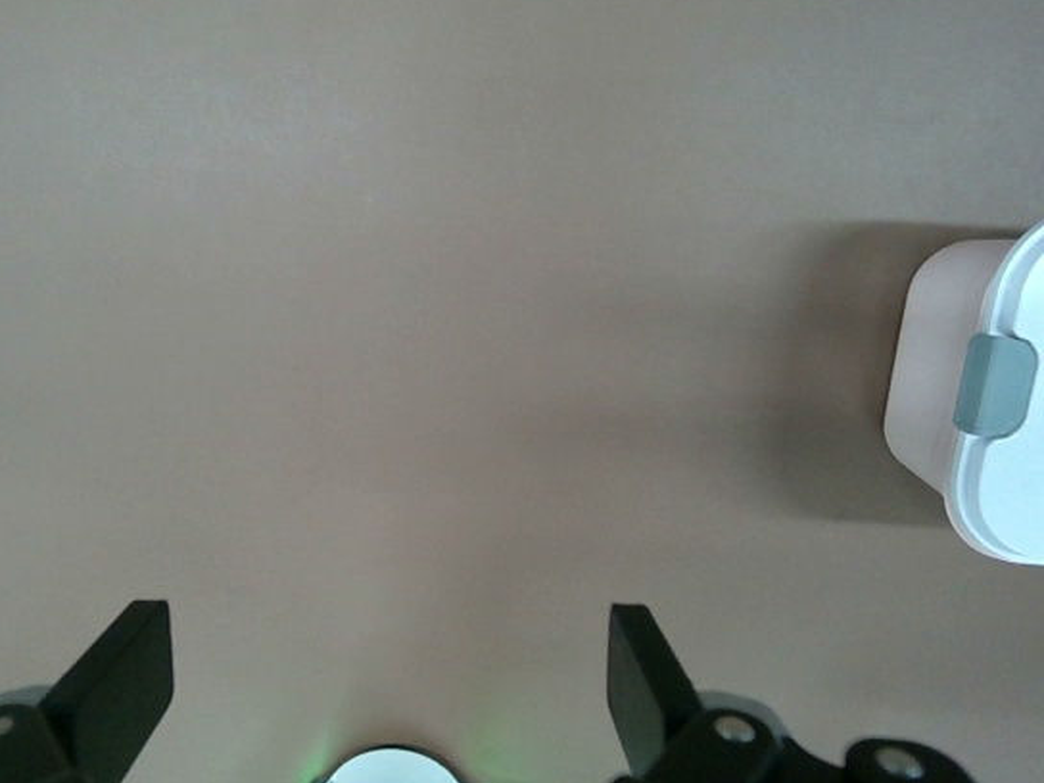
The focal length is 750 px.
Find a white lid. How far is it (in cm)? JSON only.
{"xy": [995, 498], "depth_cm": 48.5}
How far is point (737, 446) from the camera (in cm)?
65.2
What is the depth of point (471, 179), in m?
0.611
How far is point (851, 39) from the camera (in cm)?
57.6
